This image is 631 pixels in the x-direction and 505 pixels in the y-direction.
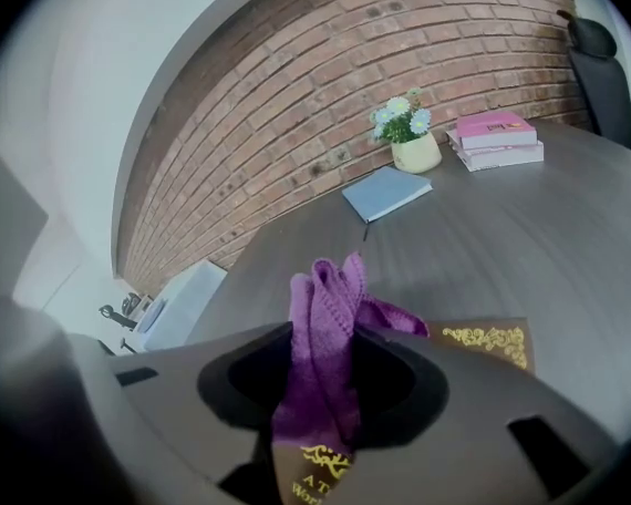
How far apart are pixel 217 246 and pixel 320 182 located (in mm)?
687

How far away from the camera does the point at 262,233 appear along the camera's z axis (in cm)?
61.8

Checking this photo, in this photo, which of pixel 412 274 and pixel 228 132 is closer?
pixel 412 274

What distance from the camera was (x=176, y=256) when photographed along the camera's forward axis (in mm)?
1046

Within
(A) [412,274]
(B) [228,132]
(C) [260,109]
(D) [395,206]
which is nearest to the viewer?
(A) [412,274]

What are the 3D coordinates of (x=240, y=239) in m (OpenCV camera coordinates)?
(-0.375, -0.061, 0.797)

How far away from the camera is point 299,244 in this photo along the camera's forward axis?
1.269ft

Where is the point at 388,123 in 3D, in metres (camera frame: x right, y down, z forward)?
(0.152, -0.271, 0.277)

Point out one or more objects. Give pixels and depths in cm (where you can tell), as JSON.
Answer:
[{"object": "cover", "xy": [489, 343]}, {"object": "cloth", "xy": [327, 317], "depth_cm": 9.1}]

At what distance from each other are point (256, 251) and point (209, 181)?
0.413 metres

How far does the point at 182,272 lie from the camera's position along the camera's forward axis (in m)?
1.085

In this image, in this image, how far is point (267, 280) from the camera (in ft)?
1.132

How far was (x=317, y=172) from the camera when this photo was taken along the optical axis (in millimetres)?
523

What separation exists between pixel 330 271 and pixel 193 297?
1.012 metres

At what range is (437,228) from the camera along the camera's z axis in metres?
0.201

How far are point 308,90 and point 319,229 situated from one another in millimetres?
414

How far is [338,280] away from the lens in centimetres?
10.3

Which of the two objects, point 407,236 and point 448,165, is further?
point 448,165
